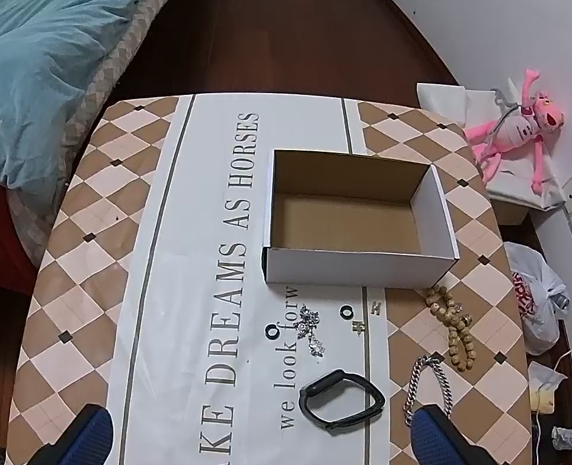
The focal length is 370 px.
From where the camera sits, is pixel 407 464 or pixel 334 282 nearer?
pixel 407 464

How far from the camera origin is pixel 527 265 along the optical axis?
76.7 centimetres

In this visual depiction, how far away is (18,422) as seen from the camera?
261mm

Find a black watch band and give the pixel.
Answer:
(343, 403)

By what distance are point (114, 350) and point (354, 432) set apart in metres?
0.245

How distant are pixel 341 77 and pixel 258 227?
1.189 metres

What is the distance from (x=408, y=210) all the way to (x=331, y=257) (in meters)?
0.164

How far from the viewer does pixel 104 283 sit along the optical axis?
0.354 meters

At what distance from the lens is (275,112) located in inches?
20.29

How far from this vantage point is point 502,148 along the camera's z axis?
0.876 m

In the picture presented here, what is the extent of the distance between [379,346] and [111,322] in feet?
0.894

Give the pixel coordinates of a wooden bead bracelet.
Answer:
(452, 325)

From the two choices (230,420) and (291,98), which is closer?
(230,420)

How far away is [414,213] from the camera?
16.53 inches

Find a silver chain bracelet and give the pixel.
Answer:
[431, 382]

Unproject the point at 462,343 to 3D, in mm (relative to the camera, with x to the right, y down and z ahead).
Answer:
(190, 109, 342)

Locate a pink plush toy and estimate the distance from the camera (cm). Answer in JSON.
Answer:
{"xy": [518, 126], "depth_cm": 81.9}

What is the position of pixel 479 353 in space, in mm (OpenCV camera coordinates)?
(212, 120, 337)

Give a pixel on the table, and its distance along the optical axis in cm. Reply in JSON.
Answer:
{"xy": [115, 266], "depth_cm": 36.6}

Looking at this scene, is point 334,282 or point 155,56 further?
point 155,56

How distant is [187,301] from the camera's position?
35.0 cm

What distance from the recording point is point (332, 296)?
0.362 m
